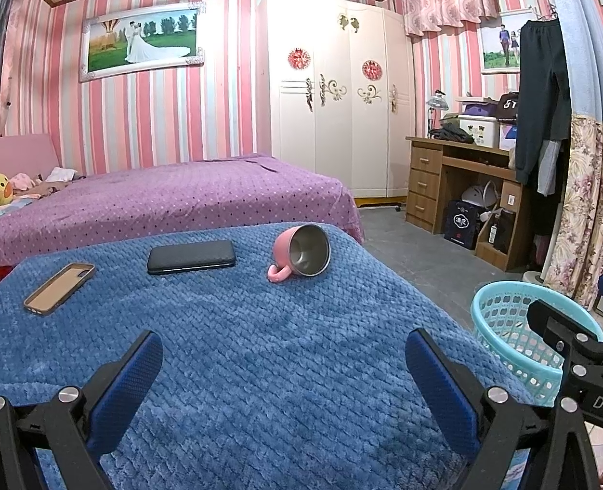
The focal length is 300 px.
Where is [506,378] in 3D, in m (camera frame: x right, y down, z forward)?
(0.228, 0.144, 0.246)

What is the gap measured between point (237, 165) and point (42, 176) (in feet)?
6.16

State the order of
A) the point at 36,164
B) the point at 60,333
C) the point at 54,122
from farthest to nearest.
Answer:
the point at 54,122 > the point at 36,164 > the point at 60,333

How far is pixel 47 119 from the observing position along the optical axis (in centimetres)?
204.5

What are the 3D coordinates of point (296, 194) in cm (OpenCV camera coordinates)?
(-2.0, -20.5, 119.9)

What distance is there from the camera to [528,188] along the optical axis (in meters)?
1.38

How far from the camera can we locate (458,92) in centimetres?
224.2

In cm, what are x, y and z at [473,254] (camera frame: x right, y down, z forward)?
(119.9, 6.2, 182.4)

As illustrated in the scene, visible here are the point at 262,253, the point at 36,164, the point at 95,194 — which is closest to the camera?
the point at 262,253

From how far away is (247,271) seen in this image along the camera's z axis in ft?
1.53

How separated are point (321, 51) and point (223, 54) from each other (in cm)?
102.2

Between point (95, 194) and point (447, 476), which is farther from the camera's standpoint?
point (95, 194)

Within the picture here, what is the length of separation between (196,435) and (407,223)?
8.087 feet

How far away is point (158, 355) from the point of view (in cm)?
9.5

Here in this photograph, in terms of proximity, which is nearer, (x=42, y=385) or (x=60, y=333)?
(x=42, y=385)

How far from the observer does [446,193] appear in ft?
6.89

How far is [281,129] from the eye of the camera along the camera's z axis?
242.5 cm

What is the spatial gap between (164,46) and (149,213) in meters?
2.38

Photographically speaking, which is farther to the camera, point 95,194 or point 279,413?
point 95,194

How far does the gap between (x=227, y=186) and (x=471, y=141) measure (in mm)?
1855

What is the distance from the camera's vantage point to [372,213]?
8.857ft

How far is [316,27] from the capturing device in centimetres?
220.4

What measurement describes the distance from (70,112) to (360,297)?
3.31 m
